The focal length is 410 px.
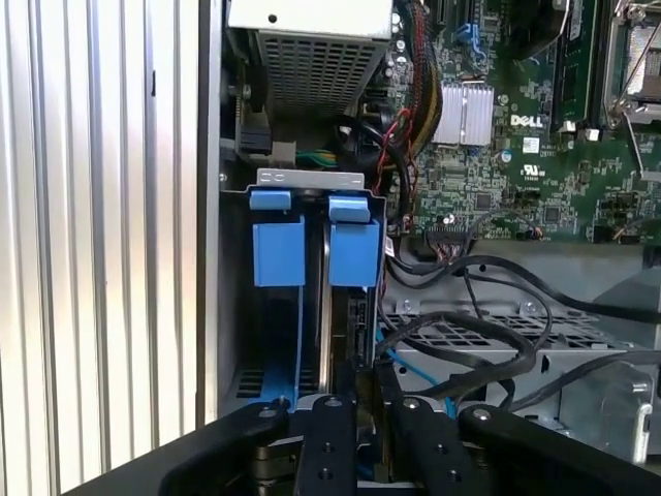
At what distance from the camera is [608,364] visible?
0.710 feet

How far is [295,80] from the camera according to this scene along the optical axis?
8.16 inches

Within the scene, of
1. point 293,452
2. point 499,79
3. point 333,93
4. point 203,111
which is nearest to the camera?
point 293,452

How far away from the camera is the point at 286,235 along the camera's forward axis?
0.170 meters

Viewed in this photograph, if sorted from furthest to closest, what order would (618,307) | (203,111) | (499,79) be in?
(499,79), (618,307), (203,111)

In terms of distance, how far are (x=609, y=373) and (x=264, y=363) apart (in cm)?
19.9

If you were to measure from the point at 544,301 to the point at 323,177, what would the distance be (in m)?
0.248

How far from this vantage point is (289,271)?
171 mm

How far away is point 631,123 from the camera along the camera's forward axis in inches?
12.74

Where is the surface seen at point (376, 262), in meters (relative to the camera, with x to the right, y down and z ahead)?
(0.020, 0.004, 0.174)

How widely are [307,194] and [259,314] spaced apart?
0.536ft

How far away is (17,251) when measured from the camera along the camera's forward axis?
0.996 feet

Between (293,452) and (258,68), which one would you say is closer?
(293,452)

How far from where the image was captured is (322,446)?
0.085 meters

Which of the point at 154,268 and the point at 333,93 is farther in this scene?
the point at 154,268

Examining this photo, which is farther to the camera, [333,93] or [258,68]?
[333,93]

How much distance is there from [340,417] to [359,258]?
0.084 meters

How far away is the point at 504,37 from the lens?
1.000 feet

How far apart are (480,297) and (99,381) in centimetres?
31.2

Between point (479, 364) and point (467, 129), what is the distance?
0.175 meters

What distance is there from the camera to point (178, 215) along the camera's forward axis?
0.316 meters

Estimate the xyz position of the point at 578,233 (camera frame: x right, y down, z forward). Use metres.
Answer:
(0.204, -0.017, 0.331)

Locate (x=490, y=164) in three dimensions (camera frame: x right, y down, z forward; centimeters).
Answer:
(12.4, -6.9, 31.5)
